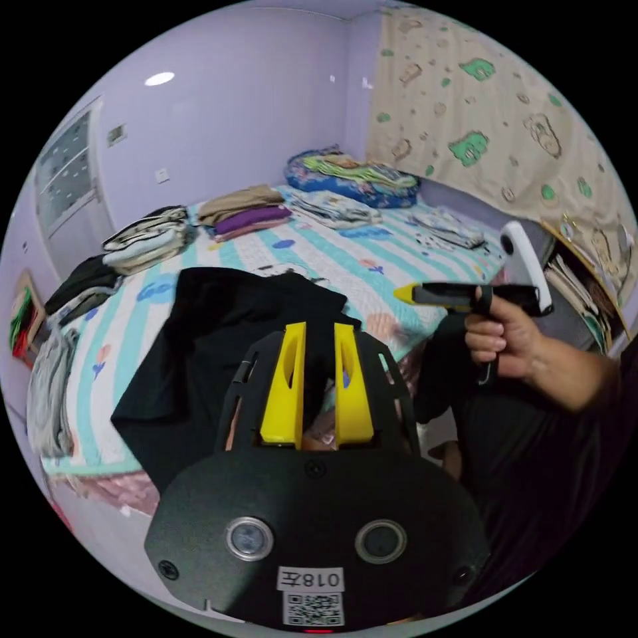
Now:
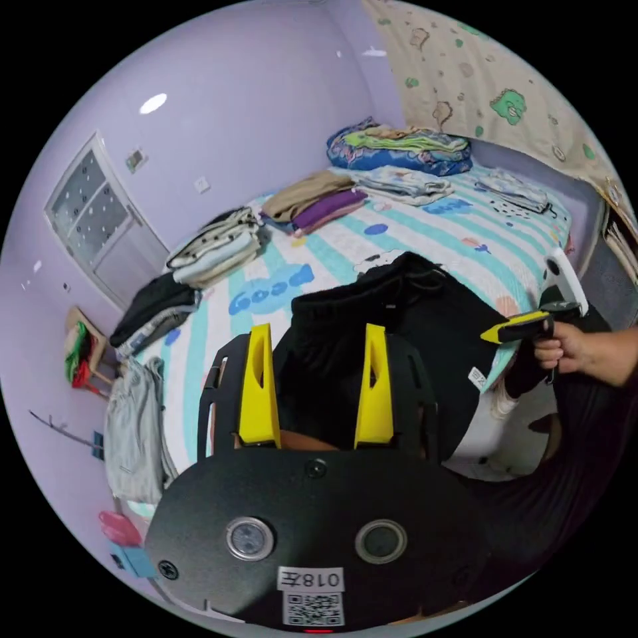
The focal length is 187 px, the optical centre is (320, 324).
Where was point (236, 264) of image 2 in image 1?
[158, 258]
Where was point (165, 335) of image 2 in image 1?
[87, 312]
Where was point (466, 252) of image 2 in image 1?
[357, 271]
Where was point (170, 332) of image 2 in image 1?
[91, 310]
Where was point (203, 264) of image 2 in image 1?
[129, 252]
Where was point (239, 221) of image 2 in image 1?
[169, 218]
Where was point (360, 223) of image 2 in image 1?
[274, 237]
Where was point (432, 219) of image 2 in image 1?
[341, 241]
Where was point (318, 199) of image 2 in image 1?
[243, 209]
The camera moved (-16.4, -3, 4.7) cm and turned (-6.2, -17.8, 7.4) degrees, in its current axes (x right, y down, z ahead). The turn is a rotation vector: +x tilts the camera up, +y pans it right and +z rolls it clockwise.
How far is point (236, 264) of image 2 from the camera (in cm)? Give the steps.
Match in image 1: (158, 258)
Lens distortion: too large to triangulate
Estimated depth ≈ 65.1 cm
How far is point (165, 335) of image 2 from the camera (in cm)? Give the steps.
Match in image 1: (87, 312)
Lens distortion: too large to triangulate
Estimated depth ≈ 54.4 cm
